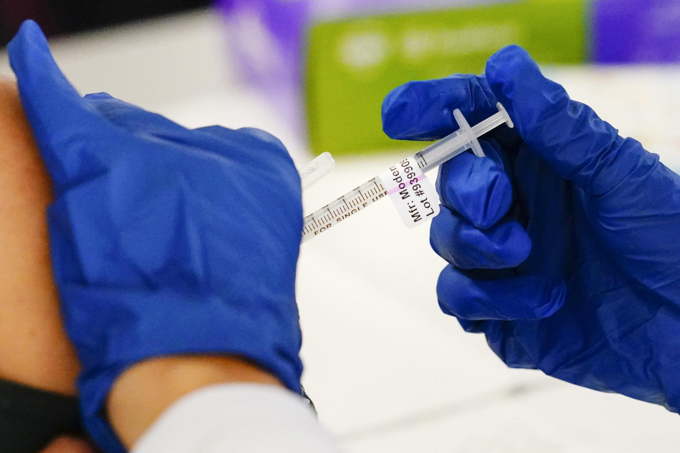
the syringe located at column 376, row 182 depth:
35.4cm
